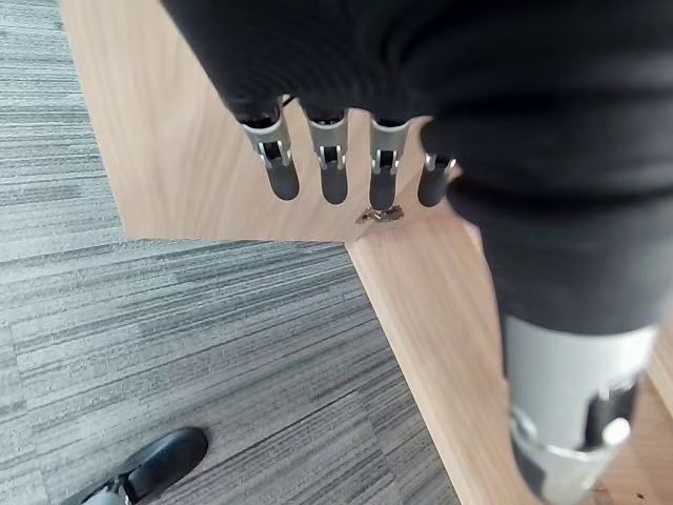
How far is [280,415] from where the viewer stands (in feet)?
1.64

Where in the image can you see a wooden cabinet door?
(169, 126)

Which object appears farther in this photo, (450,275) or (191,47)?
(450,275)

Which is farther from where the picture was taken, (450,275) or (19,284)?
(450,275)

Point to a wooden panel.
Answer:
(442, 327)

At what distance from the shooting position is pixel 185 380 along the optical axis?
464 millimetres

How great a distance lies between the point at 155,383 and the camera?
45.0 centimetres

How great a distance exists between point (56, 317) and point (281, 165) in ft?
1.52

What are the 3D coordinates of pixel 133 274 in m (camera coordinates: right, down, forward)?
(-0.309, 0.004, 0.486)

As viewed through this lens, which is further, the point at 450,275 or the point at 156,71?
the point at 450,275

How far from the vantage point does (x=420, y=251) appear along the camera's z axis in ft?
2.08

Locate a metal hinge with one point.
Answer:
[379,216]

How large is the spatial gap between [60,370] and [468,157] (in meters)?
0.54

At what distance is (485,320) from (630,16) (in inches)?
23.95

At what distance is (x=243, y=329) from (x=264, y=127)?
445 mm

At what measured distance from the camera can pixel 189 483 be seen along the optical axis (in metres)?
0.43

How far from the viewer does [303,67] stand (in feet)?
0.23

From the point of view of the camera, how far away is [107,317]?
456 millimetres

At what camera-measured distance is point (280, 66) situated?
72 mm

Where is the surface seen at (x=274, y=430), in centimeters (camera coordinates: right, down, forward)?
(-10.1, 23.5, 48.8)
